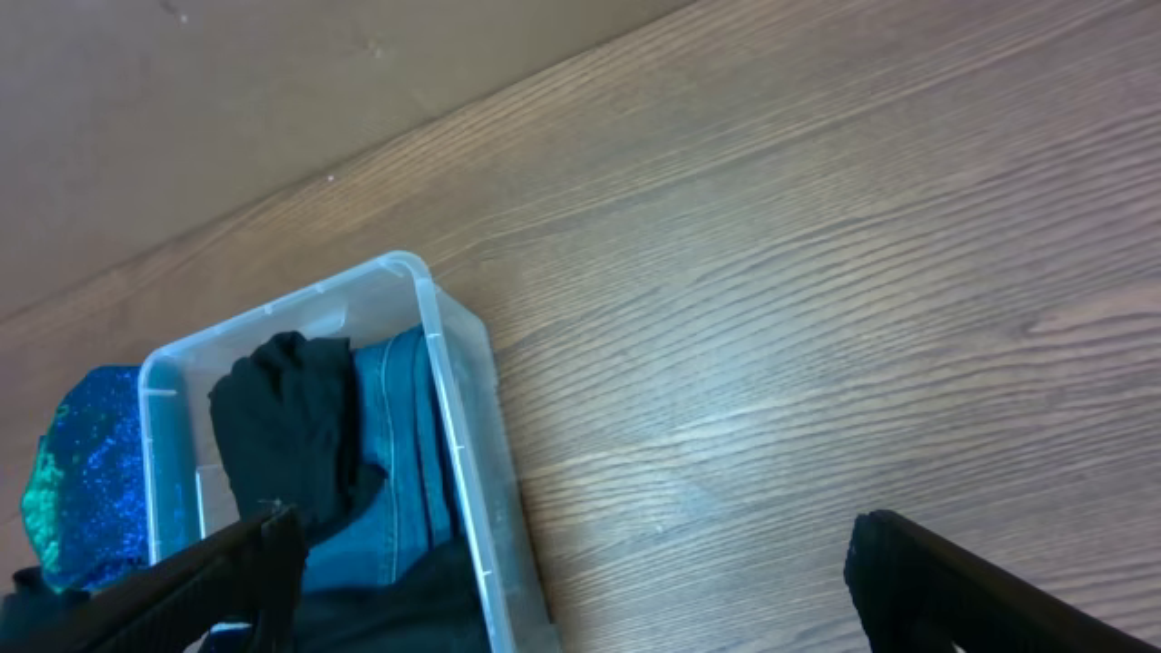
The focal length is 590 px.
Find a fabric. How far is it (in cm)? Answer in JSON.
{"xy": [82, 501], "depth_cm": 57.5}
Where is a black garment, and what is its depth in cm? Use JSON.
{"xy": [283, 401], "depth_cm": 45.9}
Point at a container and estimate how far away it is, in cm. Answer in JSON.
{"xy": [381, 298], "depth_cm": 46.9}
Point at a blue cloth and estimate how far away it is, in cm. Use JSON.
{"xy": [409, 523], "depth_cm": 45.9}
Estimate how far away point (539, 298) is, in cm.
54.2
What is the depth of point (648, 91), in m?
0.55
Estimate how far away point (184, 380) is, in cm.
50.5
